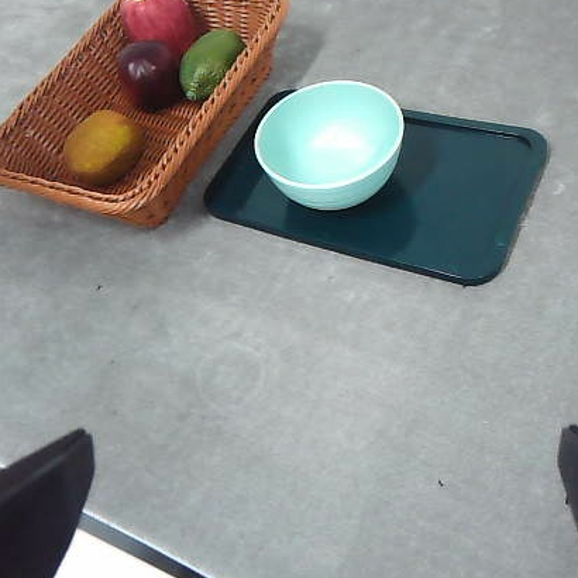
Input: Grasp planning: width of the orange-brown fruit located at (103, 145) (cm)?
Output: 6.9
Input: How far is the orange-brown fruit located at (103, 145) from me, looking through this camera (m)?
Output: 0.547
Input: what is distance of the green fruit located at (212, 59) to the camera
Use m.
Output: 0.587
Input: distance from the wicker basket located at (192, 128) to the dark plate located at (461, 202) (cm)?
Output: 23.4
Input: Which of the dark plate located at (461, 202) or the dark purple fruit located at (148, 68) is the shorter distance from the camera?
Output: dark plate
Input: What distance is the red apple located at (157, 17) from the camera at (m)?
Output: 0.620
